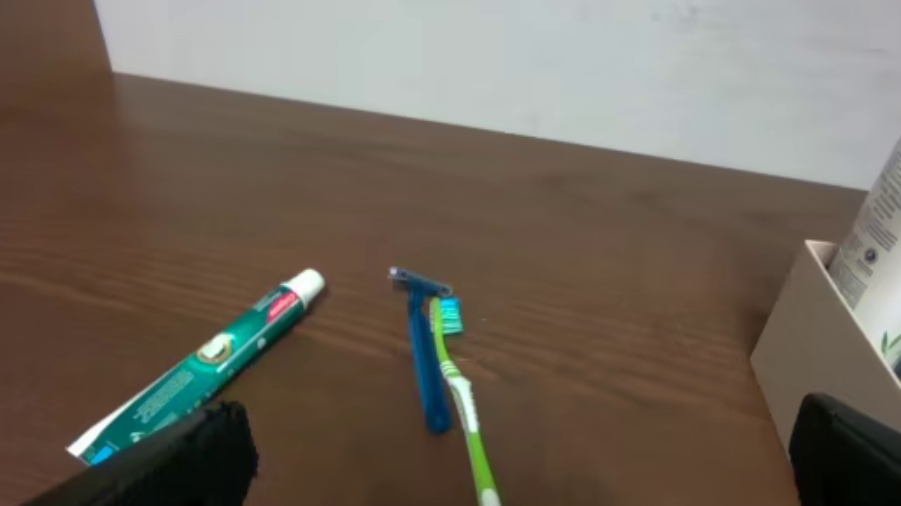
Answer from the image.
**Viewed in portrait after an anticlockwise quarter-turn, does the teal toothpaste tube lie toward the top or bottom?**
bottom

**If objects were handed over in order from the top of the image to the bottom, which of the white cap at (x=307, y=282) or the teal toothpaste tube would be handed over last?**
the teal toothpaste tube

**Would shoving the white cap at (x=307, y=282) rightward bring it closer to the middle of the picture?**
yes

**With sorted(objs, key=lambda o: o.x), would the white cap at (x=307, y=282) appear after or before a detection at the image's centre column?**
before

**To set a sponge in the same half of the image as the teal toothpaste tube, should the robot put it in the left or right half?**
left

